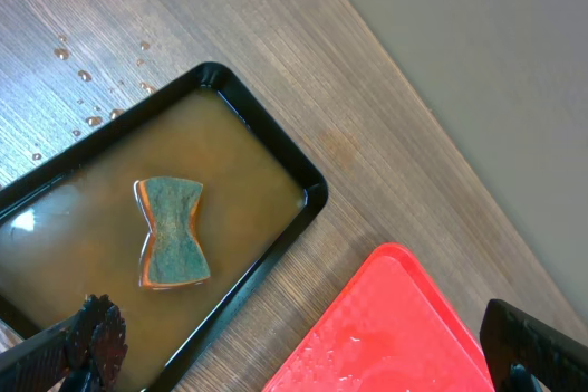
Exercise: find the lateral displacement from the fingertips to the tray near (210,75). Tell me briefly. About 3.7 in to the left, I think.
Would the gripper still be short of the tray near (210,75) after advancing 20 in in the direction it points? no
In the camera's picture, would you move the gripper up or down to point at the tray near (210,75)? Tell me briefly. Up from the camera's view.
